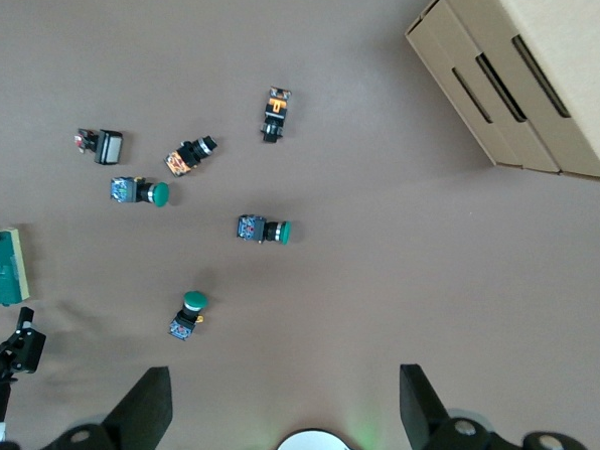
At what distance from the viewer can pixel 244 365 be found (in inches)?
26.91

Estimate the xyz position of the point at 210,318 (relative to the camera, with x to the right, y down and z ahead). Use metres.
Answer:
(-0.151, 0.160, 0.665)

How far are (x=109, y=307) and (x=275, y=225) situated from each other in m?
0.325

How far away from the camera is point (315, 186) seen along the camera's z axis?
0.608 m

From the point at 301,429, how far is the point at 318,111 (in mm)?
562

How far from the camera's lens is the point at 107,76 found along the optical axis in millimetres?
583

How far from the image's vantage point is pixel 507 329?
650 millimetres

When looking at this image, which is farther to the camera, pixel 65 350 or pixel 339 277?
pixel 65 350

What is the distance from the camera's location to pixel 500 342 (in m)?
0.657

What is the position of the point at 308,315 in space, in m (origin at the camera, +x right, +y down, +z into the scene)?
(0.015, 0.154, 0.658)

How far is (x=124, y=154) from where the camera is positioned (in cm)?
60.8

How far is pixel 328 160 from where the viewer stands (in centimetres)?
59.8

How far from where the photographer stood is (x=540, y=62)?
33.0cm

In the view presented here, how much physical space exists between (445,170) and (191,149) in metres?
0.385

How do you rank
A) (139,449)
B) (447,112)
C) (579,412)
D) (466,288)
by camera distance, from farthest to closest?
(579,412), (466,288), (447,112), (139,449)

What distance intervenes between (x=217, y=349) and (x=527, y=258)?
542 millimetres

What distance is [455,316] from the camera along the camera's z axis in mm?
649

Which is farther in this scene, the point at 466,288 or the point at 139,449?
the point at 466,288

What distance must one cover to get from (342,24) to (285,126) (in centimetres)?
16.4

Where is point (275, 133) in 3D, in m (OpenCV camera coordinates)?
(-0.036, -0.133, 0.569)

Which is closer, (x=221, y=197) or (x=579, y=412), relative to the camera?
(x=221, y=197)

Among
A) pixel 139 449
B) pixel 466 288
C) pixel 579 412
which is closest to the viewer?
pixel 139 449

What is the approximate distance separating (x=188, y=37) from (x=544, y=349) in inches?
30.18
